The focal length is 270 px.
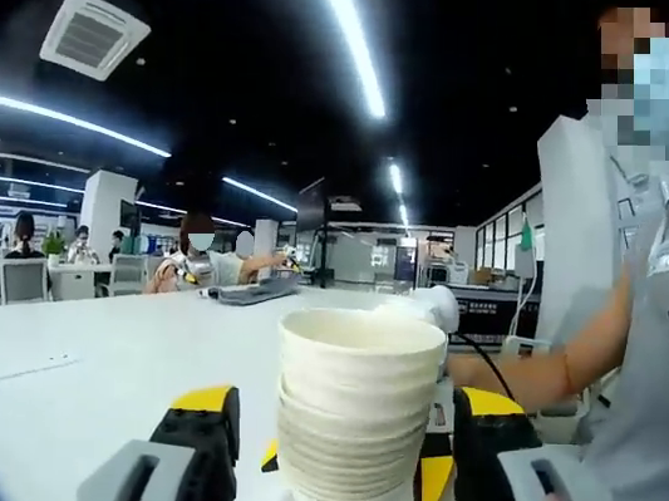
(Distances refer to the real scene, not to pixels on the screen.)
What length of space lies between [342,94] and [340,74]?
340mm

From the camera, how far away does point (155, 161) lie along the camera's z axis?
150.89 inches

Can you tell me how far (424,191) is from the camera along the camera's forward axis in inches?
200.98

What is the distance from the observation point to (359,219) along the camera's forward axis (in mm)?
6071

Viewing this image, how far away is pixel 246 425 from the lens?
0.234 meters

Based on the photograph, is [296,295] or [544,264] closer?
[296,295]

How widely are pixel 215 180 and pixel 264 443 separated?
564.1 centimetres

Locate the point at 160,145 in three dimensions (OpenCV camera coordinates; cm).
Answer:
(-277.8, -171.8, 329.5)

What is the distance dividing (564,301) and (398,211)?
4443 millimetres

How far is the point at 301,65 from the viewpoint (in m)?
2.029

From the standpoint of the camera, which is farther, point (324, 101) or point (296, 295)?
point (324, 101)

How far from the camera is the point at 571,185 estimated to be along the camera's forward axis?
1624 mm

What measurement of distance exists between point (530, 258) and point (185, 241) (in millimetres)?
2887

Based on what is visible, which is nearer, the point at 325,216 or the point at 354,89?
the point at 325,216

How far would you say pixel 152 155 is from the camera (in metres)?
3.556

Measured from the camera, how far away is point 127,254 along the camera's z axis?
9.100ft

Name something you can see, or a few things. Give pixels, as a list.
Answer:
- white table (80, 358)

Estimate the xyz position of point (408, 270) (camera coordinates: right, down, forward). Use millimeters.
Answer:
(1664, 443, 5799)
